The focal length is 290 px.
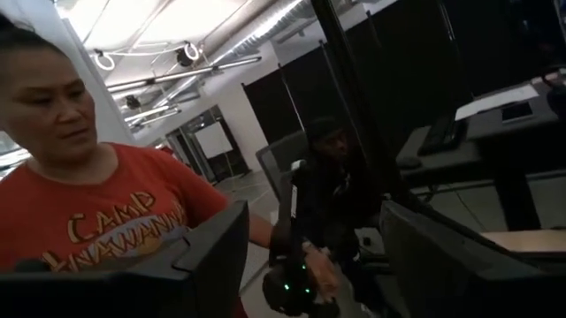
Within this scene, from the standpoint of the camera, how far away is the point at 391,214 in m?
0.091

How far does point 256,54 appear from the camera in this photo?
5.422 meters

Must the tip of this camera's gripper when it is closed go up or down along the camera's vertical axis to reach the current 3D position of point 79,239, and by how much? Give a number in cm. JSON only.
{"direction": "down", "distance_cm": 12.0}

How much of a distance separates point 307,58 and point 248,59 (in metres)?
2.761

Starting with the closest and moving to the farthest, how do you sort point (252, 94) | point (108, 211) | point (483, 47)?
point (108, 211), point (483, 47), point (252, 94)

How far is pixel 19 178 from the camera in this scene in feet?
1.677

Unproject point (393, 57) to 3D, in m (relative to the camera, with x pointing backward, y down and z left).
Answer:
(-2.482, -0.889, -0.944)

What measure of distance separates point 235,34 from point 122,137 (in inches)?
125.65

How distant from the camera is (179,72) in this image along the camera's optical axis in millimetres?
5065

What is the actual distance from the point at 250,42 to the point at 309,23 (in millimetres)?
1148

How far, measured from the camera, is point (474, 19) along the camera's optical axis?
6.844ft

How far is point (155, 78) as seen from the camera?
15.554 feet

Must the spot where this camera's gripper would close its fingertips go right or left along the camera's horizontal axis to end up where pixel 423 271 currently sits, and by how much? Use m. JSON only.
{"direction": "right", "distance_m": 0.026}

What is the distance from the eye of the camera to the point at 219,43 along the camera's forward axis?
17.270 ft

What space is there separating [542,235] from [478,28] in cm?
193.8

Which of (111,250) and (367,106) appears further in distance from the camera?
(367,106)

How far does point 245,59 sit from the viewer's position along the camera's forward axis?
546.9 cm

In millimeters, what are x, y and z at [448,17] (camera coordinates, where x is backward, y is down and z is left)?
(-2172, -1094, -1250)

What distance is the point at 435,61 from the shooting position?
2302 mm

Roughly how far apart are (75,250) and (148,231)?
0.382 ft

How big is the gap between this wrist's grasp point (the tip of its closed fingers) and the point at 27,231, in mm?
575

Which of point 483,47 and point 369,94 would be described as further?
point 483,47

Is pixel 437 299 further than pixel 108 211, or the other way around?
pixel 108 211

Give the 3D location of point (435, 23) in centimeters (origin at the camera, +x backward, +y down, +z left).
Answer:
(-222.8, -107.3, -117.7)

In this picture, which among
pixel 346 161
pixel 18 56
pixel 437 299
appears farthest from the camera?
pixel 346 161

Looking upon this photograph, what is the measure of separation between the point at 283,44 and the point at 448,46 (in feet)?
10.892

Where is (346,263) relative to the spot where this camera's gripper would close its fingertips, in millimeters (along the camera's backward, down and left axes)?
(-834, 323, -190)
